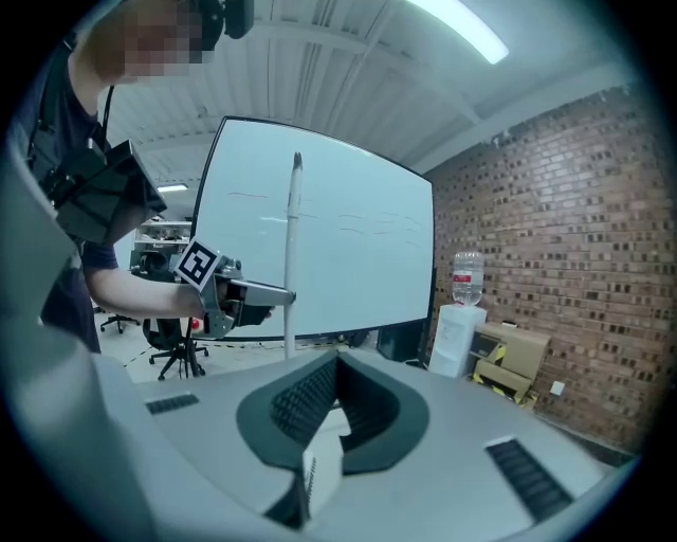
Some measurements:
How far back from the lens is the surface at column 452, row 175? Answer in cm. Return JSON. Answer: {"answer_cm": 139.5}
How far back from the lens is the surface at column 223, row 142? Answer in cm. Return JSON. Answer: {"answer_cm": 43.7}
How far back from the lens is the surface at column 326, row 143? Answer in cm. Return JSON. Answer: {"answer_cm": 59.7}
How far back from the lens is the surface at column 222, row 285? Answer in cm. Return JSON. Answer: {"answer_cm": 21.9}
